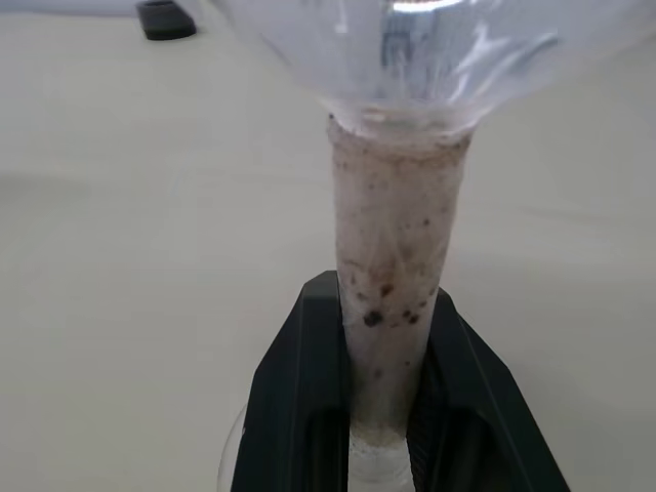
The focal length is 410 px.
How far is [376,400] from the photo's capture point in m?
0.066

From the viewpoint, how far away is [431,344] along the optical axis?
0.222 feet

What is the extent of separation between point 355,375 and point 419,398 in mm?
11

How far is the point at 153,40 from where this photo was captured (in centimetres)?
45.1

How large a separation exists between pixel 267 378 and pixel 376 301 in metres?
0.021

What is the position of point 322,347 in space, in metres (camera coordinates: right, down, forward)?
(0.000, 0.016, 0.064)

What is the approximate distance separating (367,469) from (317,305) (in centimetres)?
4.1

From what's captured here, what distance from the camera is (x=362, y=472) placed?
3.39 inches

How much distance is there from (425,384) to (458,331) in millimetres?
12

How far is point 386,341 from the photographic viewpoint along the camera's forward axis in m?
0.060

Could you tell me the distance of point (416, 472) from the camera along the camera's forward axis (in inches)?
2.75

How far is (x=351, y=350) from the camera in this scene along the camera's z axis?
0.065 meters

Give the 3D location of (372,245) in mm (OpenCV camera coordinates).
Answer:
(7, 0, 54)

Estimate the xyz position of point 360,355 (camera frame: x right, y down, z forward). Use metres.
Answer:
(0.006, 0.017, 0.063)

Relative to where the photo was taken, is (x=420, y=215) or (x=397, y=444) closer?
(x=420, y=215)

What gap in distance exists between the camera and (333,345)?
0.213 feet

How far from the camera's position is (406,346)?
62 mm

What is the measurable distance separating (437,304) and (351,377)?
2.2 centimetres

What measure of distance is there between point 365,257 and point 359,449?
0.046 m
